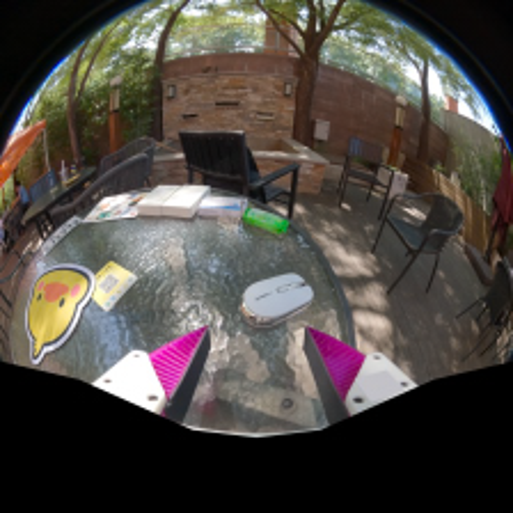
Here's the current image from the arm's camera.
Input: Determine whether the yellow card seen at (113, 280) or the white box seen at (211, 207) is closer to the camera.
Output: the yellow card
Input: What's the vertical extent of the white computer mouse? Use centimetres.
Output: 2.2 centimetres
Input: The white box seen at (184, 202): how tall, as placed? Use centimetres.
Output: 2.9 centimetres
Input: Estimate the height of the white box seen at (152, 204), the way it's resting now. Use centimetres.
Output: 3.1 centimetres
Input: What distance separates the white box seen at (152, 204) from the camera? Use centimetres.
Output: 40.6 centimetres
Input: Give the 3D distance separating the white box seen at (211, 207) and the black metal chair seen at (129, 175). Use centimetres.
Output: 61.0 centimetres
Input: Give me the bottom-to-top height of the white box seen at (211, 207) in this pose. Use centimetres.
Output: 1.9 centimetres
